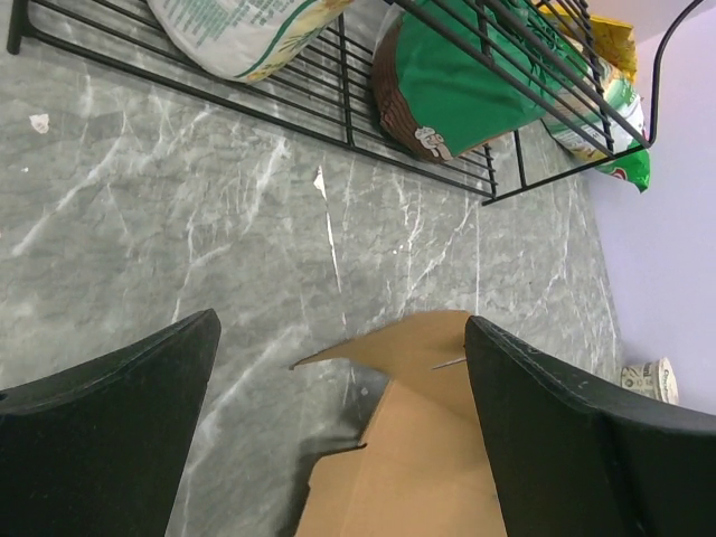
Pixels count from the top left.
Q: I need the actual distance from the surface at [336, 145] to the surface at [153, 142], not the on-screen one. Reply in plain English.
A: 14.6 cm
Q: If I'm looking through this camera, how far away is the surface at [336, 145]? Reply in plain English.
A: The depth is 35.6 cm.
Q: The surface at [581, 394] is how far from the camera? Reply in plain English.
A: I'd say 8.1 cm.
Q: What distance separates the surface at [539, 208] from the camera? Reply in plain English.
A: The depth is 59.6 cm.
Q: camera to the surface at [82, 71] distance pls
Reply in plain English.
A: Looks like 23.5 cm.
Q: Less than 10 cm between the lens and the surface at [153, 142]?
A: No
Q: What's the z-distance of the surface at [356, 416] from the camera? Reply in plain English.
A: I'd say 31.8 cm.
